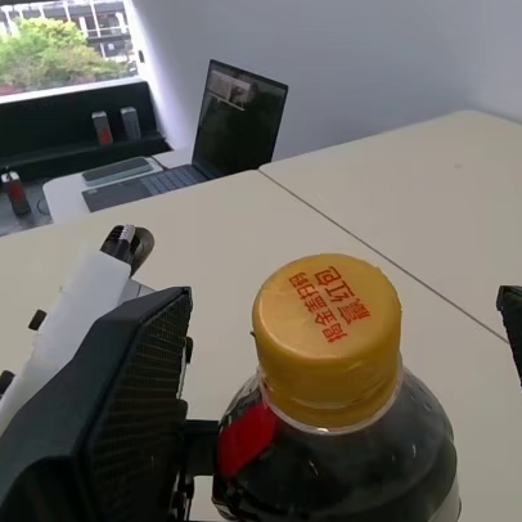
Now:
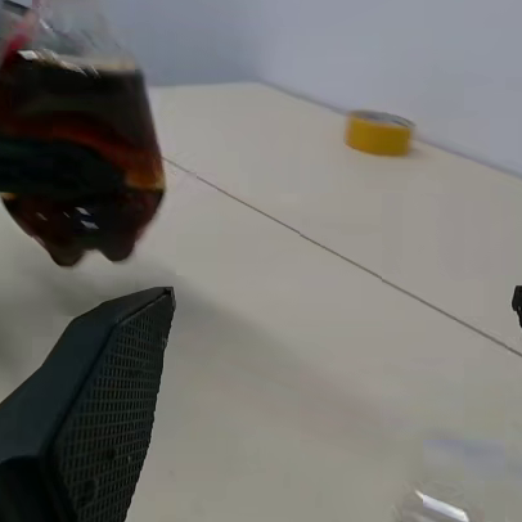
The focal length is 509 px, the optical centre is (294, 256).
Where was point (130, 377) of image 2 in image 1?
on the gripper
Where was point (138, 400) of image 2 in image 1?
on the gripper
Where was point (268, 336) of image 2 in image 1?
out of view
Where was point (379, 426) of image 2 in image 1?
out of view
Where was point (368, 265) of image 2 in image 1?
out of view
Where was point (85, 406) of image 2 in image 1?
on the gripper
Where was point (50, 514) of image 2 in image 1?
on the gripper
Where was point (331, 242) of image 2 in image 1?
out of view
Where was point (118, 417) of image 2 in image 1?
on the gripper
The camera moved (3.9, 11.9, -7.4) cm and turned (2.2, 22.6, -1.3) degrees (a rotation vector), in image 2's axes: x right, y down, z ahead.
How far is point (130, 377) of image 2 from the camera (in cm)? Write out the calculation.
In image 1: it moves with the camera, so can't triangulate
Depth ≈ 7.9 cm
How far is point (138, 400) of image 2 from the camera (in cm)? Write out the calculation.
In image 1: it moves with the camera, so can't triangulate
Depth ≈ 8.2 cm
